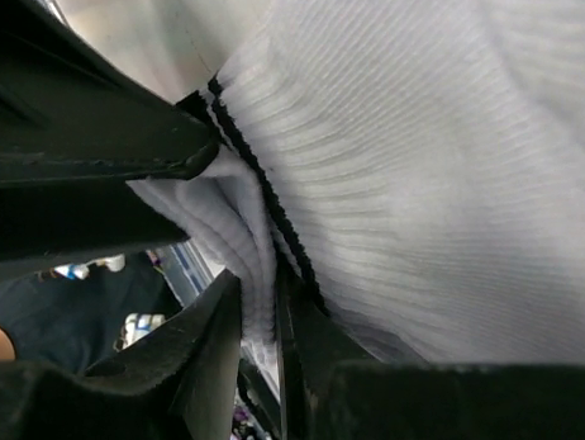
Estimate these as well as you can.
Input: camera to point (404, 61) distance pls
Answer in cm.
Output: 6.2 centimeters
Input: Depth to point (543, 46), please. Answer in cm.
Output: 4.6 centimeters
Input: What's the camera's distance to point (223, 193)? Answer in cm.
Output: 13.2 centimeters
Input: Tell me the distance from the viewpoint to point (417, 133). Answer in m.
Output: 0.068 meters
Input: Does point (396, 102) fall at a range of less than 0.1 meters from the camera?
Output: yes
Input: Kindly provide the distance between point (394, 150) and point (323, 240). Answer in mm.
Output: 41 millimeters
